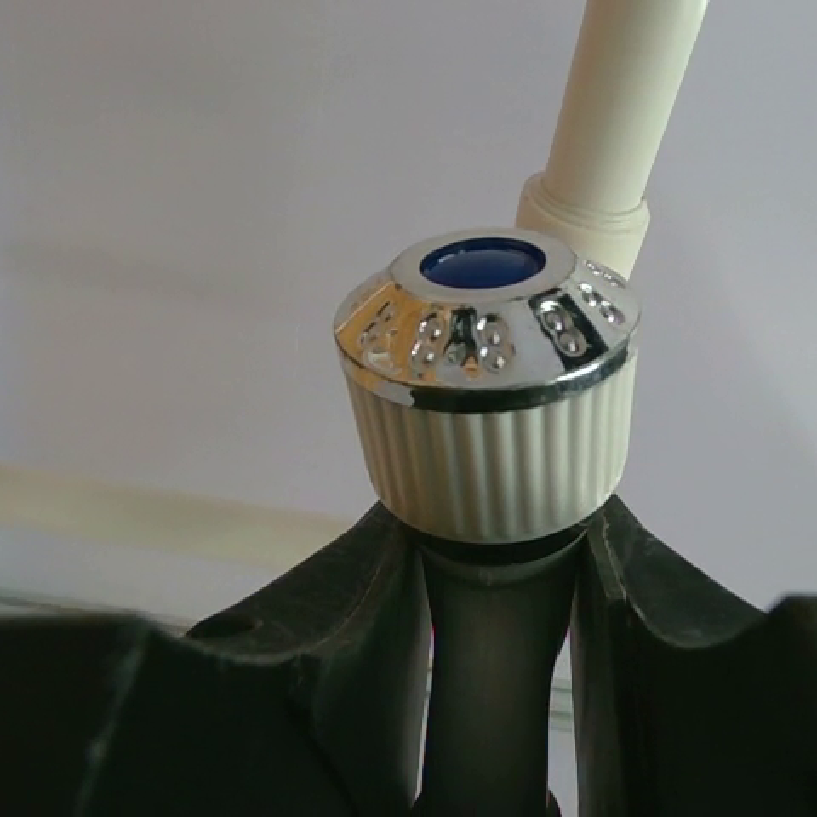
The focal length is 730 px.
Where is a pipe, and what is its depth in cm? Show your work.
Position in the image: (581, 203)
Endpoints: (564, 104), (661, 136)
Size in the image = sqrt((661 - 564)^2 + (136 - 104)^2) = 102 px
Real size ≈ 2.3 cm
Distance from the camera = focal length * real size / size in the image = 730 * 2.3 / 102 = 16.5 cm
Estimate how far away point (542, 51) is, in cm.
46.8
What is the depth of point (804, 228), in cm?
51.1
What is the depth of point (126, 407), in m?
0.560
